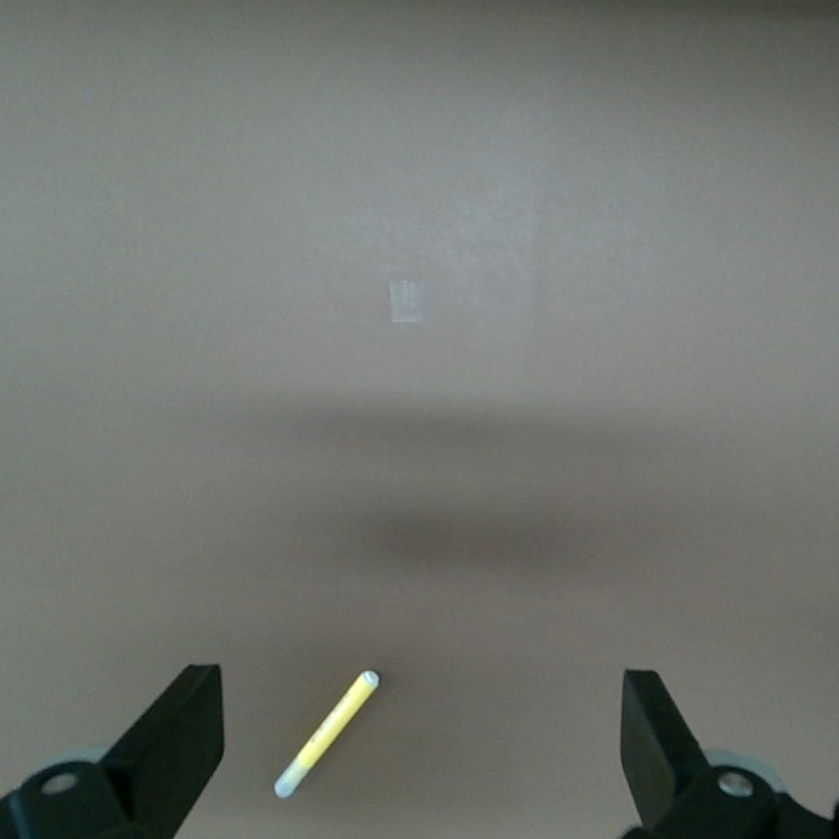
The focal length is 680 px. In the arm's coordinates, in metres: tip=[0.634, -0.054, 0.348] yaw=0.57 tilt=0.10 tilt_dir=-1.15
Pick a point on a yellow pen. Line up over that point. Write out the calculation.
Yellow pen: at (366, 682)
Spot straight below the gripper: (460, 420)
Offset right in the image ≈ -0.080 m
Offset up in the image ≈ -0.210 m
Image right, in the arm's axes = (cos(yaw), sin(yaw)) = (cos(0.57), sin(0.57)) = (0.842, 0.540)
Image up, in the arm's axes = (-sin(yaw), cos(yaw)) = (-0.540, 0.842)
Move = offset right * image right + offset up * image up = -0.080 * (0.842, 0.540) + (-0.210) * (-0.540, 0.842) = (0.046, -0.220) m
Goal = tip + move = (0.634, -0.054) + (0.046, -0.220) = (0.680, -0.274) m
Length of the move = sqrt(0.046^2 + (-0.220)^2) = 0.225 m
Lined up to begin with (within 0.02 m)? 0.225 >= 0.02, so no
